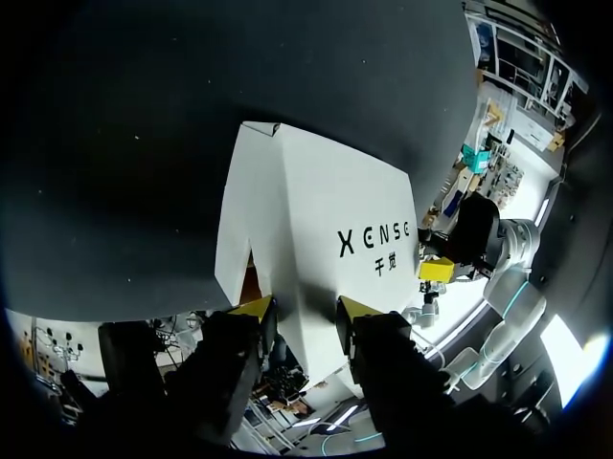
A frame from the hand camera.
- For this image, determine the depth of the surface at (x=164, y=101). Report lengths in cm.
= 7.5
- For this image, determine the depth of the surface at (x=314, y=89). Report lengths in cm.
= 12.8
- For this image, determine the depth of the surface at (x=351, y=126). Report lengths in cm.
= 17.5
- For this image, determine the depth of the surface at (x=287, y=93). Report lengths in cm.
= 11.9
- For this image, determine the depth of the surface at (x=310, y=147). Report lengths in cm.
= 10.0
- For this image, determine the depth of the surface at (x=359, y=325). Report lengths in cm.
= 7.1
